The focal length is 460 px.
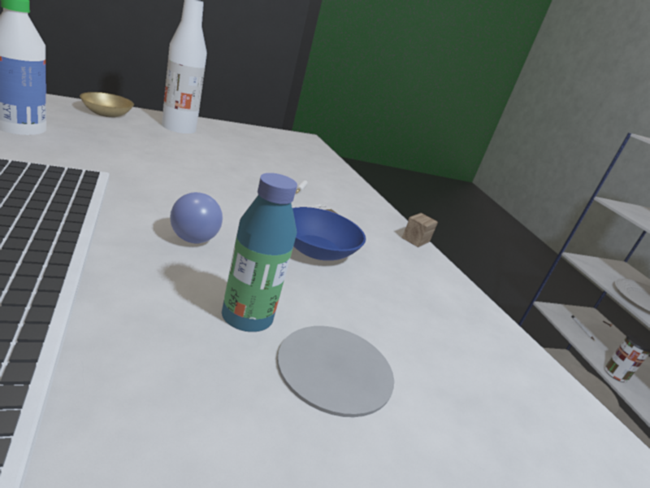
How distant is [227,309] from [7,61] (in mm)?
471

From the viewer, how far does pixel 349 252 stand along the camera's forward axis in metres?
0.527

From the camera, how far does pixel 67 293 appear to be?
368mm

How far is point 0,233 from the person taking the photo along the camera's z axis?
0.407m

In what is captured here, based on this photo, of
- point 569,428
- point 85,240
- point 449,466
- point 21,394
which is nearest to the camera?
point 21,394

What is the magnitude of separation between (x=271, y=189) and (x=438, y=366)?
0.230 m

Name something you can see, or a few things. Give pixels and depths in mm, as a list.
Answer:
- bowl (106,102): 822 mm
- bottle (261,255): 369 mm
- ball (196,217): 476 mm
- block (419,229): 647 mm

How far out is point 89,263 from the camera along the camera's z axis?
0.431 meters

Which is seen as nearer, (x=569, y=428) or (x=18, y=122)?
(x=569, y=428)

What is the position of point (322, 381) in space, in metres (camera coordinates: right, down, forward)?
(-0.002, 0.111, 0.371)

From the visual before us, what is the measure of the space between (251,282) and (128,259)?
5.96 inches

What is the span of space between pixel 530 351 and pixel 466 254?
2417mm

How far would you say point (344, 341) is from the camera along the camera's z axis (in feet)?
1.388

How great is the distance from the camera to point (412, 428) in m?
0.358

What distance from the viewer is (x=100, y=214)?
511 mm

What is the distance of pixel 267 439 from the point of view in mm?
315

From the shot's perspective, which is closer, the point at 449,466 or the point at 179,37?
the point at 449,466

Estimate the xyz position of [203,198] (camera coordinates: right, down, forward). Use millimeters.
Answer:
(-128, -48, 486)
